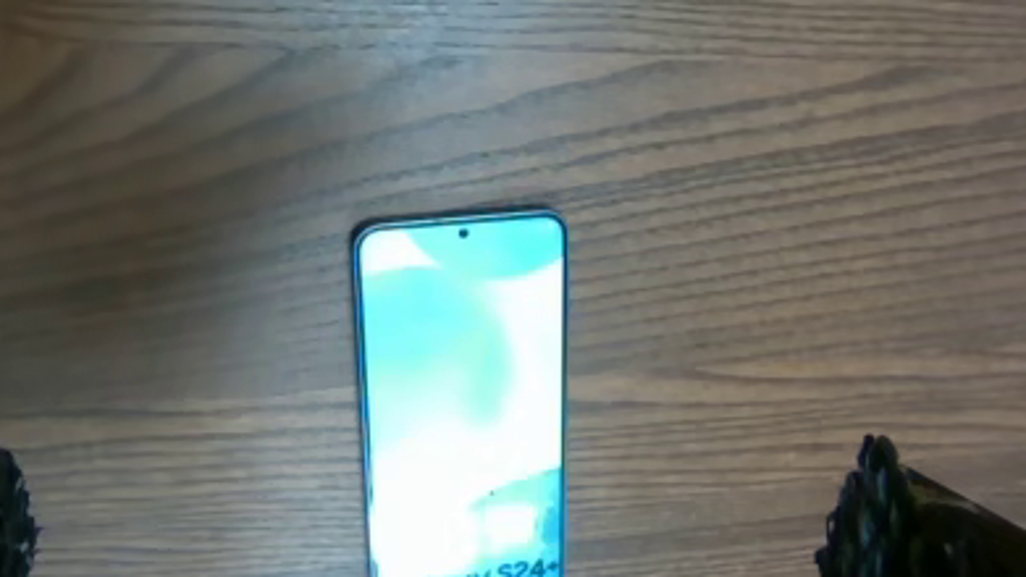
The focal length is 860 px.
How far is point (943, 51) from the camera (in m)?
0.327
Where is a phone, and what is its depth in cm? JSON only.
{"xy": [457, 274], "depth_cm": 29.4}
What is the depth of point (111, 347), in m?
0.283
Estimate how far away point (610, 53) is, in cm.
29.7
